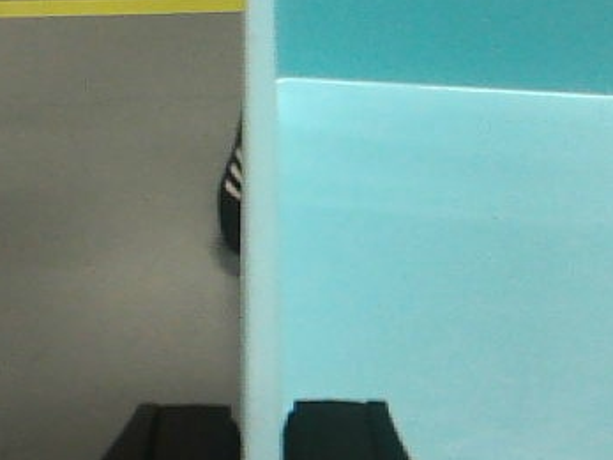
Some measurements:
[request] Distance of the blue bin at 548,283 from the lens?
[A] 11.3 cm
[B] 22.3 cm
[C] 2.9 cm
[D] 5.8 cm
[reply] B
[request] what depth is the point at 449,230 at
[A] 22.9 cm
[B] 14.3 cm
[reply] A
[request] Measure how far the point at 449,230 and the blue bin at 548,283 are from each other.
[A] 0.7 cm
[B] 2.7 cm
[C] 1.4 cm
[reply] B
[request] i need the depth for the point at 4,237
[A] 88.5 cm
[B] 63.0 cm
[C] 44.9 cm
[D] 124.4 cm
[reply] D
[request] What is the true 3D distance from the point at 53,282 to the point at 375,69?
[A] 49.5 cm
[B] 33.5 cm
[C] 108.1 cm
[D] 73.2 cm
[reply] C
